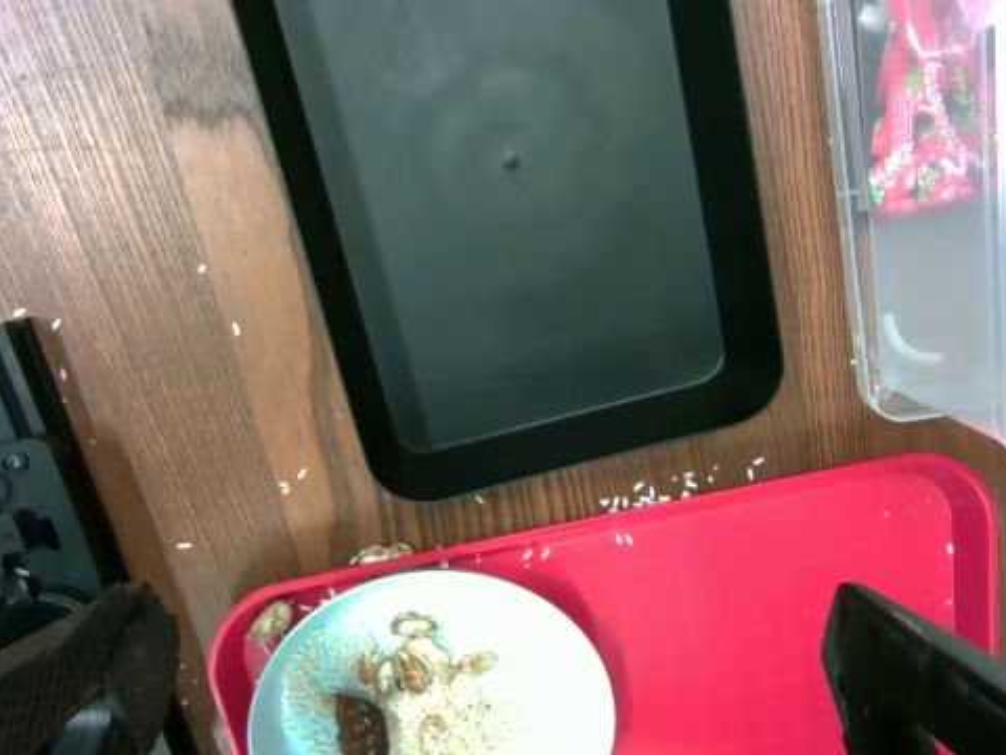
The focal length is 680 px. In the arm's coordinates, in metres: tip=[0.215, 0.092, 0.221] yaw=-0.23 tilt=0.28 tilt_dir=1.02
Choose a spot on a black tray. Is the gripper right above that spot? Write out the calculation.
Black tray: pixel (522, 210)
Where the gripper would land: (455, 355)
Gap right in the picture ≈ 0.031 m
Gap up in the picture ≈ 0.068 m
Picture right, in the arm's axes = (cos(yaw), sin(yaw)) = (cos(-0.23), sin(-0.23)) = (0.974, -0.228)
Picture up, in the arm's axes = (-sin(yaw), cos(yaw)) = (0.228, 0.974)
Move = gap right * picture right + gap up * picture up = 0.031 * (0.974, -0.228) + 0.068 * (0.228, 0.974) = (0.046, 0.059) m
Target = tip + move = (0.215, 0.092) + (0.046, 0.059) = (0.261, 0.151) m
Distance to move = sqrt(0.046^2 + 0.059^2) = 0.075 m
Lined up (within 0.02 m)? 0.075 >= 0.02, so no
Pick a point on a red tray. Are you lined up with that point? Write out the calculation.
Red tray: pixel (751, 567)
Where the gripper would land: (455, 355)
Gap right in the picture ≈ 0.157 m
Gap up in the picture ≈ -0.115 m
Picture right, in the arm's axes = (cos(yaw), sin(yaw)) = (cos(-0.23), sin(-0.23)) = (0.974, -0.228)
Picture up, in the arm's axes = (-sin(yaw), cos(yaw)) = (0.228, 0.974)
Move = gap right * picture right + gap up * picture up = 0.157 * (0.974, -0.228) + (-0.115) * (0.228, 0.974) = (0.127, -0.148) m
Target = tip + move = (0.215, 0.092) + (0.127, -0.148) = (0.342, -0.056) m
Distance to move = sqrt(0.127^2 + (-0.148)^2) = 0.195 m
Lined up (within 0.02 m)? 0.195 >= 0.02, so no
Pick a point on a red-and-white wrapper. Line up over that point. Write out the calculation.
Red-and-white wrapper: pixel (923, 126)
Where the gripper would land: (455, 355)
Gap right in the picture ≈ 0.198 m
Gap up in the picture ≈ 0.104 m
Picture right, in the arm's axes = (cos(yaw), sin(yaw)) = (cos(-0.23), sin(-0.23)) = (0.974, -0.228)
Picture up, in the arm's axes = (-sin(yaw), cos(yaw)) = (0.228, 0.974)
Move = gap right * picture right + gap up * picture up = 0.198 * (0.974, -0.228) + 0.104 * (0.228, 0.974) = (0.217, 0.056) m
Target = tip + move = (0.215, 0.092) + (0.217, 0.056) = (0.432, 0.148) m
Distance to move = sqrt(0.217^2 + 0.056^2) = 0.224 m
Lined up before the move (within 0.02 m)? 0.224 >= 0.02, so no
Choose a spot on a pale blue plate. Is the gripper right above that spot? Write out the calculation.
Pale blue plate: pixel (533, 642)
Where the gripper would land: (455, 355)
Gap right in the picture ≈ 0.039 m
Gap up in the picture ≈ -0.149 m
Picture right, in the arm's axes = (cos(yaw), sin(yaw)) = (cos(-0.23), sin(-0.23)) = (0.974, -0.228)
Picture up, in the arm's axes = (-sin(yaw), cos(yaw)) = (0.228, 0.974)
Move = gap right * picture right + gap up * picture up = 0.039 * (0.974, -0.228) + (-0.149) * (0.228, 0.974) = (0.004, -0.154) m
Target = tip + move = (0.215, 0.092) + (0.004, -0.154) = (0.219, -0.062) m
Distance to move = sqrt(0.004^2 + (-0.154)^2) = 0.154 m
Lined up (within 0.02 m)? 0.154 >= 0.02, so no
